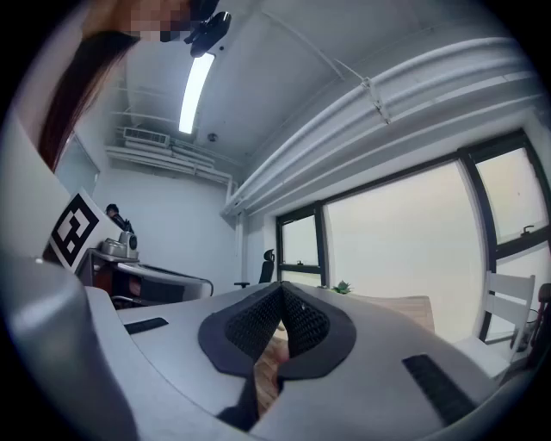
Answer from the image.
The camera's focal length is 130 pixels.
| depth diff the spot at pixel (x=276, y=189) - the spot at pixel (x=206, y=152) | -63 cm |
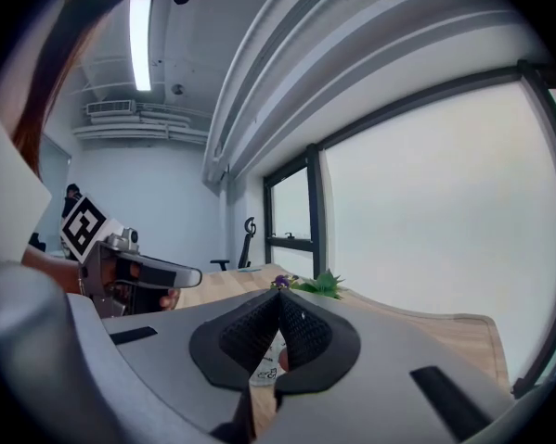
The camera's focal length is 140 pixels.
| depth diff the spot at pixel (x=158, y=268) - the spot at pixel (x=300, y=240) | -124 cm |
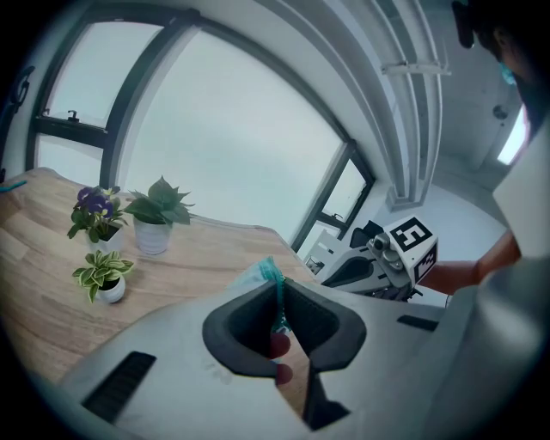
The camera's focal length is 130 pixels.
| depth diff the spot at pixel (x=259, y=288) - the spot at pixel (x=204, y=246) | -28 cm |
